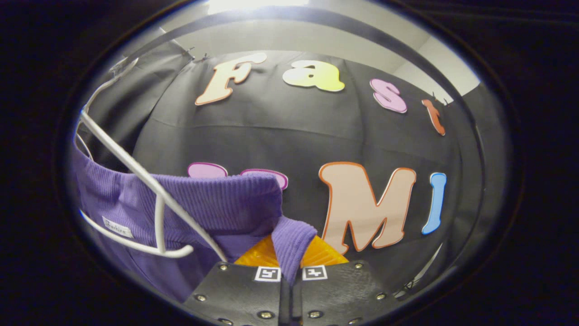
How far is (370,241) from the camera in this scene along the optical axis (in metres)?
0.307

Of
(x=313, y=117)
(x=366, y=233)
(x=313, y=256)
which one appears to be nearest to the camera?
(x=313, y=256)

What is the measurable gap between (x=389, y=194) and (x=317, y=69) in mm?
587

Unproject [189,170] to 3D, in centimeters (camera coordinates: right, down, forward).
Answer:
(-29.7, 1.5, 35.5)

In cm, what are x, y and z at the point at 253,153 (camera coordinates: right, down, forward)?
(-9.2, -3.8, 36.1)

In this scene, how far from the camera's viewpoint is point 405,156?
1.211 ft

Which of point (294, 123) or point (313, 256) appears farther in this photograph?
point (294, 123)

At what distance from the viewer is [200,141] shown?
37.6 cm

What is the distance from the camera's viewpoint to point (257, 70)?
18.11 inches

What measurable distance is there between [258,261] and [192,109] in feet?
1.846

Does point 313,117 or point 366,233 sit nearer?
point 366,233

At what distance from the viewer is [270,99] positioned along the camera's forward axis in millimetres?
411

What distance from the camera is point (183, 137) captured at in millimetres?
370

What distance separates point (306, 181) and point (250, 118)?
0.256 m

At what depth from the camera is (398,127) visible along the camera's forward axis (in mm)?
409

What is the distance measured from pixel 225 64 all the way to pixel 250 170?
59.8 cm

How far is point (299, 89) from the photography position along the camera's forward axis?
0.431m

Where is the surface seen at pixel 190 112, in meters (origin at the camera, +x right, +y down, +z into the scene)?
(-0.362, -0.224, 0.398)

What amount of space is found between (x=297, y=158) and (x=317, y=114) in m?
0.170

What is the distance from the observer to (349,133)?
14.93 inches

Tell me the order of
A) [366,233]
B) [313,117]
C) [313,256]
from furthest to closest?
[313,117]
[366,233]
[313,256]

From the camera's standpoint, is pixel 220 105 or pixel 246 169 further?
pixel 220 105

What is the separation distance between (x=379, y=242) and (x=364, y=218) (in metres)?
0.120
